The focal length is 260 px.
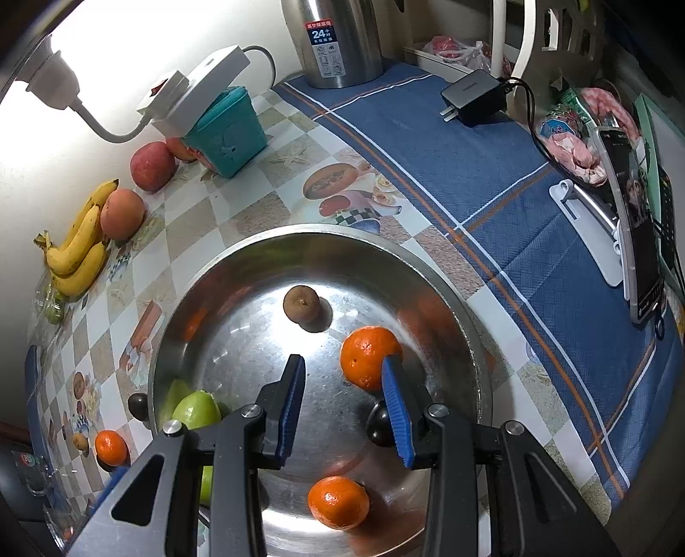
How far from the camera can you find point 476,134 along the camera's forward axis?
21.5 centimetres

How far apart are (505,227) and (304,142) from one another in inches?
8.62

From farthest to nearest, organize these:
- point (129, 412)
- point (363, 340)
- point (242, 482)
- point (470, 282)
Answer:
1. point (129, 412)
2. point (470, 282)
3. point (363, 340)
4. point (242, 482)

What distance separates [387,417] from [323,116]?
317mm

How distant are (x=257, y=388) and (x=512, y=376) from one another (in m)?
0.175

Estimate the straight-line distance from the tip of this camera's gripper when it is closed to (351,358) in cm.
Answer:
1.2

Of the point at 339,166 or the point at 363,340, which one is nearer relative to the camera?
the point at 363,340

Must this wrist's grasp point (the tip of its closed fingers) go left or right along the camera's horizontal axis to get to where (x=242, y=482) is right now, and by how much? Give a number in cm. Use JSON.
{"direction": "left", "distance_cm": 2.5}

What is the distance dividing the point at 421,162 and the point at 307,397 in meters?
0.217

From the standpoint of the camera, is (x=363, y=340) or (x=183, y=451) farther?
(x=363, y=340)

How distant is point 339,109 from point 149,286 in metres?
0.304

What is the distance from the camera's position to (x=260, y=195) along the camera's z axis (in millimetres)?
234

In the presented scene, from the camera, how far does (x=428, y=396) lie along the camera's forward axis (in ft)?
0.288

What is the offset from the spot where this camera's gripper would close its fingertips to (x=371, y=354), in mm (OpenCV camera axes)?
(15, -5, 6)

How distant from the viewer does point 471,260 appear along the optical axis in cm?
17.2

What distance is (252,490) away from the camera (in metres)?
0.048

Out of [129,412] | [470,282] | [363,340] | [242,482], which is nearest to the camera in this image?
[242,482]

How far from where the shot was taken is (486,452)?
0.201ft

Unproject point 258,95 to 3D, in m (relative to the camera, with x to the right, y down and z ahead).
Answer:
(-0.139, -0.336, 0.332)

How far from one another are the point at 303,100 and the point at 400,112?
0.145 meters

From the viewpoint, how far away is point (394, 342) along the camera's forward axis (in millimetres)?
139

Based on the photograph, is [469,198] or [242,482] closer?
[242,482]

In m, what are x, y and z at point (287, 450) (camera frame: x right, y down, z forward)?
(-0.017, 0.048, 0.070)

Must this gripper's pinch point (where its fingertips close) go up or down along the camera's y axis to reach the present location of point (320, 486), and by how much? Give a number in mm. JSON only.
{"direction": "down", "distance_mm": 73}

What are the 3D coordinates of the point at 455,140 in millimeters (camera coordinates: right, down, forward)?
(116, -157, 215)

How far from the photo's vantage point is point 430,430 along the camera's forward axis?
0.072 metres

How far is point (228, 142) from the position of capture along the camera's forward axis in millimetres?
221
